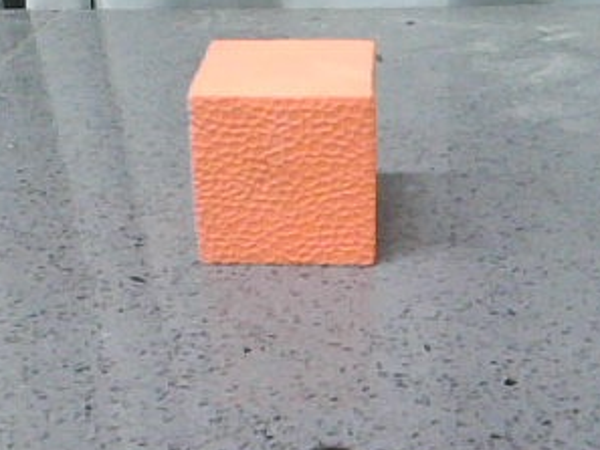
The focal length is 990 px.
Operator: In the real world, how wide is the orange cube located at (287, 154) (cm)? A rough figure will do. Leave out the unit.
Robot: 6
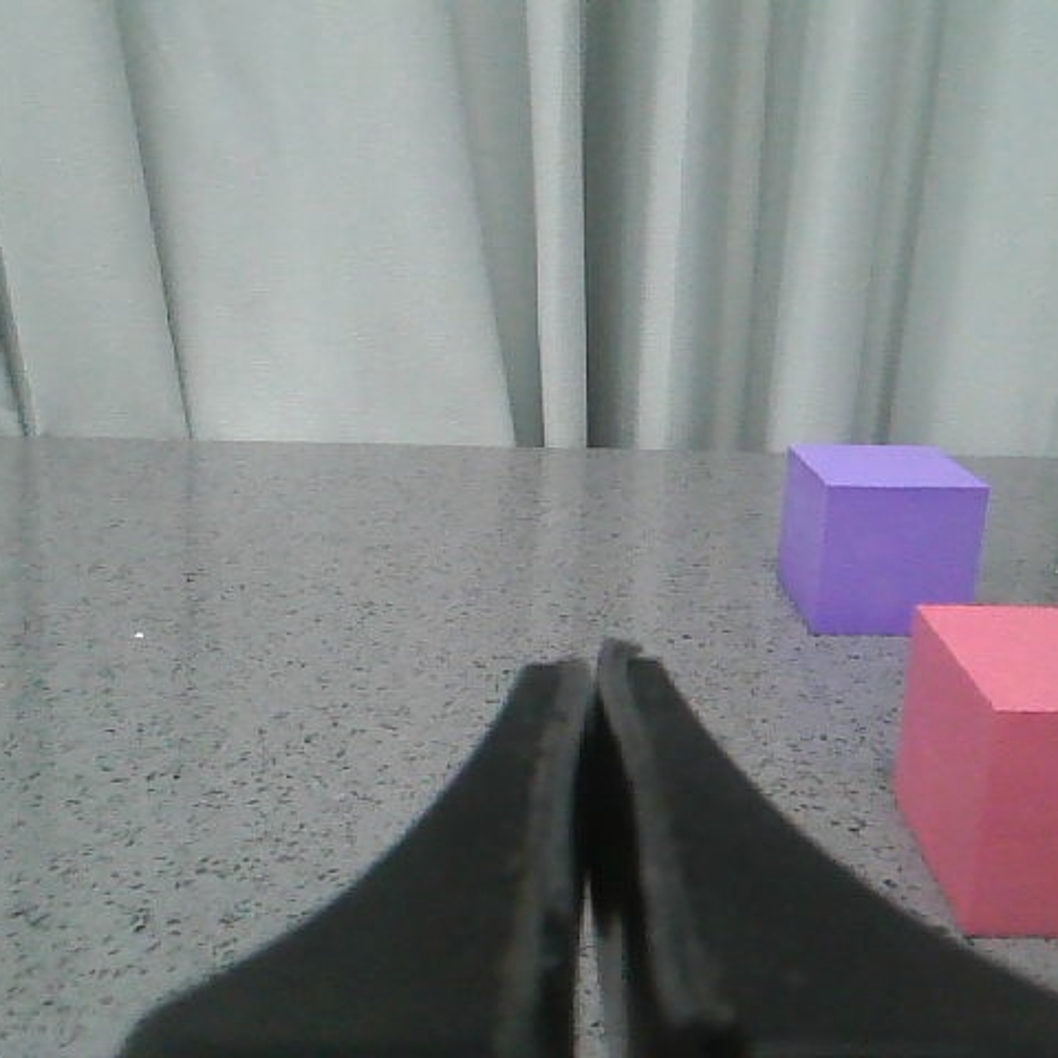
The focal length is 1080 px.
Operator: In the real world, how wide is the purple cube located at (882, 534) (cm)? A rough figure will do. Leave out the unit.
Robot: 8
